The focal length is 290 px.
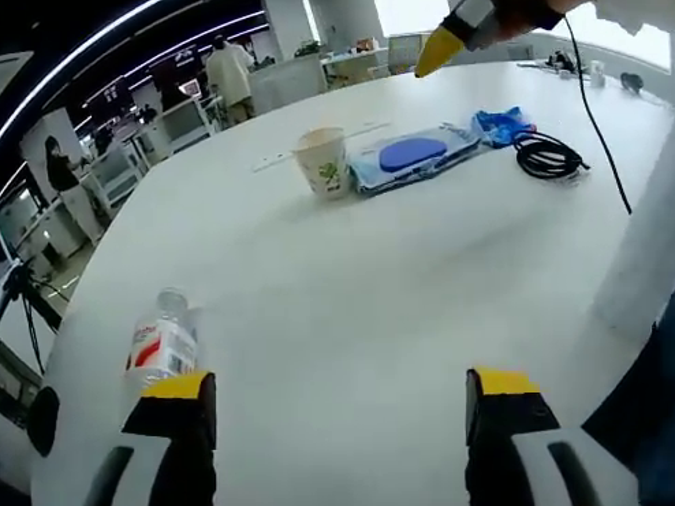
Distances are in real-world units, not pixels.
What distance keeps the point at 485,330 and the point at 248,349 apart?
193mm

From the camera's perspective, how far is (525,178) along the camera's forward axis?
30.9 centimetres

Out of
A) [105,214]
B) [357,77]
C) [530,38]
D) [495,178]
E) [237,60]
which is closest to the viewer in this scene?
[495,178]

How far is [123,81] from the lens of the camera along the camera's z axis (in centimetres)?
222.9

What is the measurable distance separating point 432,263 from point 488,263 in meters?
0.05

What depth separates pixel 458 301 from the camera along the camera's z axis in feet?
0.70

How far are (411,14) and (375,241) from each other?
4148 millimetres

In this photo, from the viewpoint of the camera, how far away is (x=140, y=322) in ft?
0.67

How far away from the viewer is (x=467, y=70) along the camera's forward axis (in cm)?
92.9

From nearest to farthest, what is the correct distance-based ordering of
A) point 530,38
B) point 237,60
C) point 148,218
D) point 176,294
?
point 176,294, point 148,218, point 530,38, point 237,60

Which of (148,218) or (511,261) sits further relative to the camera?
(148,218)

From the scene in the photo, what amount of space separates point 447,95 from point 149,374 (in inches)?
33.04

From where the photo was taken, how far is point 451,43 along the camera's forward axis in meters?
0.17

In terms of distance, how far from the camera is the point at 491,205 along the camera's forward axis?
0.946 feet

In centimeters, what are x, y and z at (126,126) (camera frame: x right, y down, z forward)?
(-255.0, -149.8, 252.6)

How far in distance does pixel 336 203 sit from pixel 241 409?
0.872 feet

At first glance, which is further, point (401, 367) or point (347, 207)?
point (347, 207)

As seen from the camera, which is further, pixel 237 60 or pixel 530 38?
pixel 237 60

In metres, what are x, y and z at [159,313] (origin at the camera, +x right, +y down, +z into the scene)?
(-0.154, 0.053, 0.211)

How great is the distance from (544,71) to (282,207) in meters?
1.31

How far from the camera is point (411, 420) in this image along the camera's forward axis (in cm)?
15.7

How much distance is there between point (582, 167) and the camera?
0.30 metres

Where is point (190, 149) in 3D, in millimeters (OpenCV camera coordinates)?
(-556, -386, 937)
